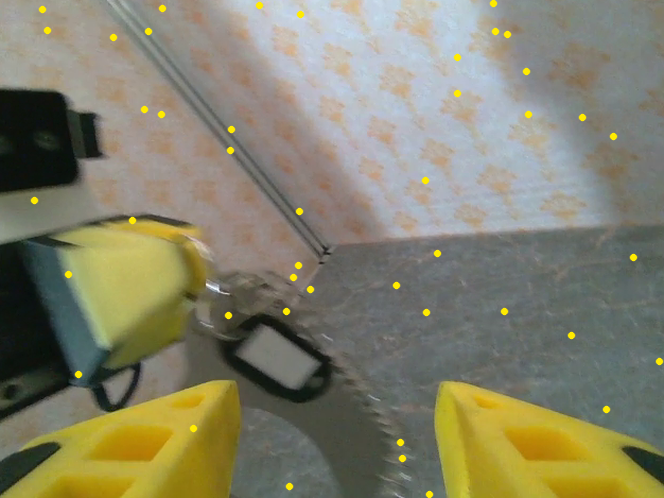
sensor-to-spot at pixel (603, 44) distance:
40.1 centimeters
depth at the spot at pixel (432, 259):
71.1 centimeters
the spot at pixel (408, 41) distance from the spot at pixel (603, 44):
21.3 centimeters
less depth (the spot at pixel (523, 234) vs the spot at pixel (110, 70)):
the spot at pixel (523, 234)
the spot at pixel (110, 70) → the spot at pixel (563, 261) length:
81.1 centimeters
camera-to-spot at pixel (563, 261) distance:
54.0 centimeters
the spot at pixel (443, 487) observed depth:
42.5 centimeters
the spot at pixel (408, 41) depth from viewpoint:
51.4 centimeters
